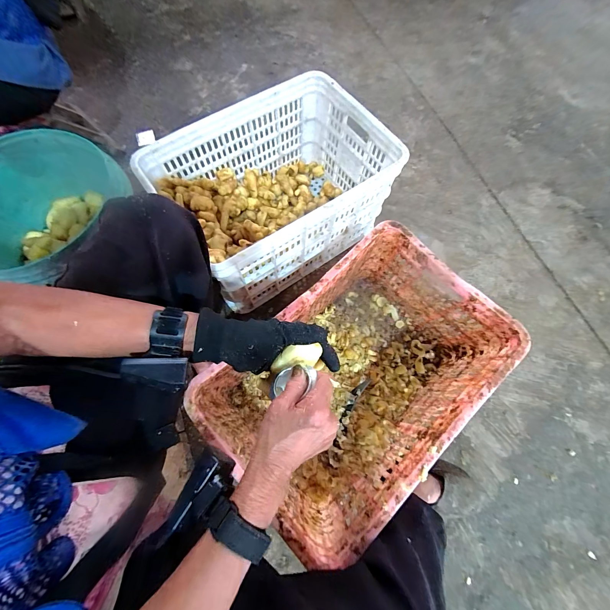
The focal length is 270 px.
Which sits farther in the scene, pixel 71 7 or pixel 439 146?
pixel 71 7

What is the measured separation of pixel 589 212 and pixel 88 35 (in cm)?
200.9

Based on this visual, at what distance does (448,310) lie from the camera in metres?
0.593

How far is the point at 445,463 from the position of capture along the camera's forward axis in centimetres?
66.3

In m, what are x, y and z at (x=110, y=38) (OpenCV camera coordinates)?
(-0.825, -1.133, 1.158)

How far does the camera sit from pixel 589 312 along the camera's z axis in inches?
31.27

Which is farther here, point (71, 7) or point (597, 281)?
point (71, 7)

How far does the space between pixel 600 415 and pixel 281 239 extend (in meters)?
0.929

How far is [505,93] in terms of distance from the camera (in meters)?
1.044

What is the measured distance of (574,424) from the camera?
699 millimetres

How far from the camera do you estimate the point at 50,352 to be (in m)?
0.292

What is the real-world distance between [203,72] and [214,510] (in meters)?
1.395

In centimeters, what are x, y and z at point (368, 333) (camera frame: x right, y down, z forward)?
(17.5, 7.8, 74.6)

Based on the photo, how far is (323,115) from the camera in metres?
0.746

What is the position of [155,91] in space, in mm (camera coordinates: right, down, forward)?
(-583, -834, 1061)

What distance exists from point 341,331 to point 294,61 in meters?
1.094

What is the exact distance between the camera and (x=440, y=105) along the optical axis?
3.351ft

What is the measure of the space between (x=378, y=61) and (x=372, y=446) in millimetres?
1364

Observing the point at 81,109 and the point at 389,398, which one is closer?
the point at 389,398

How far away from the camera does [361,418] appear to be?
1.957 feet

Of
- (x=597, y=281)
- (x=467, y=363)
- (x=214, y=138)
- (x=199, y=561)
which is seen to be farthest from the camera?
(x=597, y=281)

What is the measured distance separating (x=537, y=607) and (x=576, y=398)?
0.476 metres

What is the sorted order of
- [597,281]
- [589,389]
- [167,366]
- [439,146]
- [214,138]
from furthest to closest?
[439,146] > [597,281] > [589,389] > [214,138] > [167,366]
